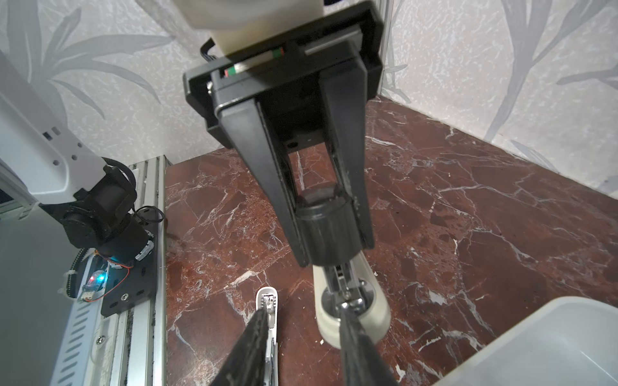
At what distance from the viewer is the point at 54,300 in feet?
1.107

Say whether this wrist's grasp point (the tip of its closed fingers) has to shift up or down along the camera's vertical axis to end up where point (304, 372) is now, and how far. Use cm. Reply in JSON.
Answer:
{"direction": "down", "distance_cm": 13.8}

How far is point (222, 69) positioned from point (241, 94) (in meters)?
0.019

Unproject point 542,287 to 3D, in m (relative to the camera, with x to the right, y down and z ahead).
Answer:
(0.311, 0.112, 0.279)

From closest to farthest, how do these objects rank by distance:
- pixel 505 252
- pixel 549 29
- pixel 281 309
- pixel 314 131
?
pixel 314 131 → pixel 281 309 → pixel 505 252 → pixel 549 29

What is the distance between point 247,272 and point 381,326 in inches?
10.83

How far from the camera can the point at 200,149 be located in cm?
65.6

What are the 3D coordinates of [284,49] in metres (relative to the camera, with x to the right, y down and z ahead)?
(-0.008, -0.065, 0.104)

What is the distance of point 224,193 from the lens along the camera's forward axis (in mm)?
475

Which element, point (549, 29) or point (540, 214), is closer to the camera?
point (540, 214)

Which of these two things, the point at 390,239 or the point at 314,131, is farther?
the point at 390,239

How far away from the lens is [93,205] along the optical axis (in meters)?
0.275

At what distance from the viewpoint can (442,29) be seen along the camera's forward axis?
1.788 feet

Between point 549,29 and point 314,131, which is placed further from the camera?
point 549,29

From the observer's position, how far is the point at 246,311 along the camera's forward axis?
29.8 centimetres

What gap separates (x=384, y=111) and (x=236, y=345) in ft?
2.341

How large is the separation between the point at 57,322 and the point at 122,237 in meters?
0.138

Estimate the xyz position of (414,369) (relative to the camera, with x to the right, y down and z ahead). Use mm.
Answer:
(124, 178, 237)

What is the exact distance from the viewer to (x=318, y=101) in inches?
4.56

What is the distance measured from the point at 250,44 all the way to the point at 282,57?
0.018 m

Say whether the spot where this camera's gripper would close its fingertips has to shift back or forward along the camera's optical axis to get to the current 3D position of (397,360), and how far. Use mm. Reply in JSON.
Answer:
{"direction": "forward", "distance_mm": 150}

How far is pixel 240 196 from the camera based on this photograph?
0.465 m

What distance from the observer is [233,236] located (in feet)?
1.283

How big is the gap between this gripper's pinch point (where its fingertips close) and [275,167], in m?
0.063

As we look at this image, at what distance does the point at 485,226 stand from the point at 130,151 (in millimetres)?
807

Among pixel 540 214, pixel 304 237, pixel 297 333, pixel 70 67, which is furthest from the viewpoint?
pixel 70 67

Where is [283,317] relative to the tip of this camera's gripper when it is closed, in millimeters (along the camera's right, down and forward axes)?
(-22, 102, 194)
